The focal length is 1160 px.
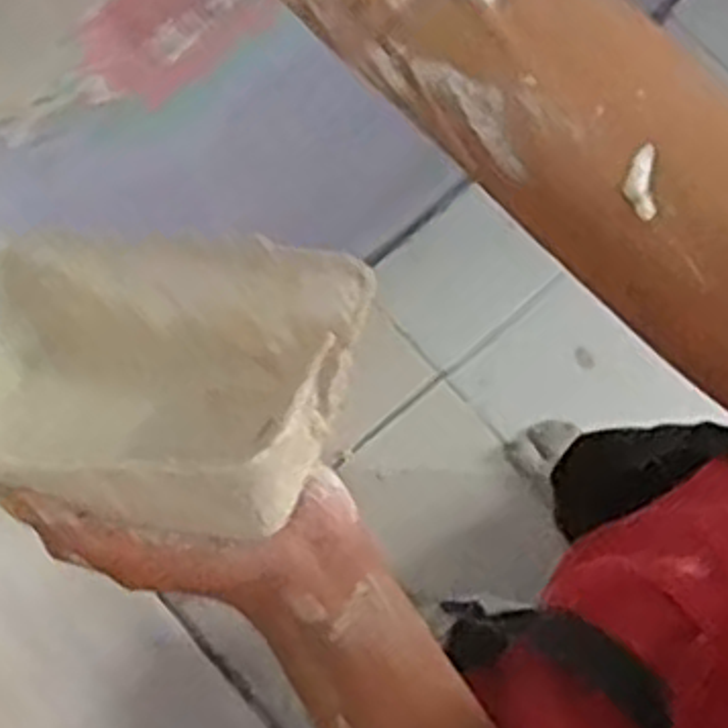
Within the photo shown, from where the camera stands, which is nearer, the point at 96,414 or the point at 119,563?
the point at 119,563

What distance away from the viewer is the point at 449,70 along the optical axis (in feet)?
0.881

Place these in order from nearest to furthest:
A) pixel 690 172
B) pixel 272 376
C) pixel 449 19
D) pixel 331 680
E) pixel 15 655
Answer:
pixel 449 19
pixel 690 172
pixel 331 680
pixel 272 376
pixel 15 655

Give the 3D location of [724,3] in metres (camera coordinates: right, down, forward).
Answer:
(0.478, -0.478, 1.524)

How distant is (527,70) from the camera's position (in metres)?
0.271

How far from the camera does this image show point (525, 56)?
27.0 cm

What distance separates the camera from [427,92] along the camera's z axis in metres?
0.273

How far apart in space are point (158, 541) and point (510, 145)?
0.227m

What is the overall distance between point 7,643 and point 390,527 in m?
0.871

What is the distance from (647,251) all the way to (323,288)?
19.4 cm

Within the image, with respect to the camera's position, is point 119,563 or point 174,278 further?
point 174,278

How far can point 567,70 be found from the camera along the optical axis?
275mm

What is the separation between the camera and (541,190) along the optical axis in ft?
0.943

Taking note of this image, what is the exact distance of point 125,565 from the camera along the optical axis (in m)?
0.439

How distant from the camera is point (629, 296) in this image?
305 millimetres

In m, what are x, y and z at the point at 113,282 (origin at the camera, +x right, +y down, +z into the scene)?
(-0.107, -0.035, 0.494)

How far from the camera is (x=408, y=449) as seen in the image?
145.5 centimetres

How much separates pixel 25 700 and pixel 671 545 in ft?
1.078

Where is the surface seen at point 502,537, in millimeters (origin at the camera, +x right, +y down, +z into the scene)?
(172, 214, 1455)

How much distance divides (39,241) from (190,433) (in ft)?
0.342

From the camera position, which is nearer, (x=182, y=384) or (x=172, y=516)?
(x=172, y=516)

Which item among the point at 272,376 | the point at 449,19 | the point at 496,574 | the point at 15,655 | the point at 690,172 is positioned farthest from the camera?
the point at 496,574

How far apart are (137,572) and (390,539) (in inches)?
41.08
